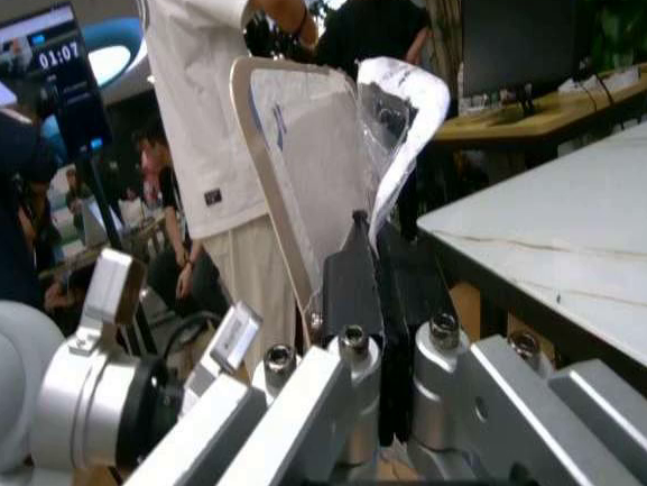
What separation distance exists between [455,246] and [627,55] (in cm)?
223.4

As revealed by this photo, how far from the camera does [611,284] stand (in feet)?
1.07

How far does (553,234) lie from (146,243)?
265.3cm

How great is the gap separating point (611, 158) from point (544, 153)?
0.65 metres

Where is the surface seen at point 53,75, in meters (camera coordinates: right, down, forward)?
(-1.394, -0.647, 1.878)

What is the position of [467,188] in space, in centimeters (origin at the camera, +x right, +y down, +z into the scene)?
(94.7, -27.1, 234.3)

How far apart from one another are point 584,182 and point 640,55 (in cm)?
209.5

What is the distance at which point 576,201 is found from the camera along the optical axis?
0.51 meters

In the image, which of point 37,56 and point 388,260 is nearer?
point 388,260

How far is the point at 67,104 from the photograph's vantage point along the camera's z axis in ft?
6.28

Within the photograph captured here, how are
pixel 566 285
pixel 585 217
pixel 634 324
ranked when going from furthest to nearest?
pixel 585 217 → pixel 566 285 → pixel 634 324

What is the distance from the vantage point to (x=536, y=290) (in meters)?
0.36

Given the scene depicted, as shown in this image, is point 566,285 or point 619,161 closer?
point 566,285

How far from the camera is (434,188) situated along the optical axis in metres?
2.08

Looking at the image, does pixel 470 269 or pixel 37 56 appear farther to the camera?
pixel 37 56

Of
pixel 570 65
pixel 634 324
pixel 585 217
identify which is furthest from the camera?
pixel 570 65

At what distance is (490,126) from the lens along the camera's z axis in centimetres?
144.7

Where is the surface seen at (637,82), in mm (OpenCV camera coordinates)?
(1113, -426, 1228)

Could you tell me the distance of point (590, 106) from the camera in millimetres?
1189

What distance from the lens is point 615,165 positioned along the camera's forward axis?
1.859 feet

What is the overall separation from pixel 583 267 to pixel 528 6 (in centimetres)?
115.9

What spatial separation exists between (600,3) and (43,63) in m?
2.99

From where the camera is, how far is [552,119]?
1159 mm
